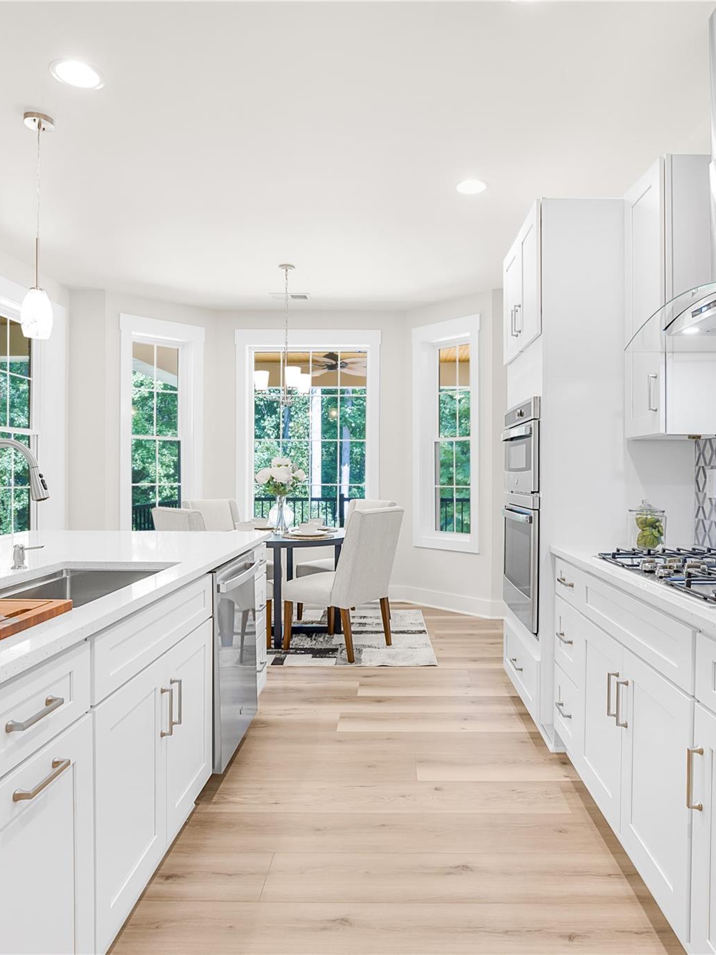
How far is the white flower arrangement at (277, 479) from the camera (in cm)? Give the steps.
Endpoints: (264, 493), (296, 464)
True size ≈ 32.2 cm
Apparent size = sqrt((296 - 264)^2 + (493 - 464)^2) = 43 px
Focal length ≈ 670 px
Depth = focal length * true size / apparent size = 670 * 32.2 / 43 = 501.7 cm
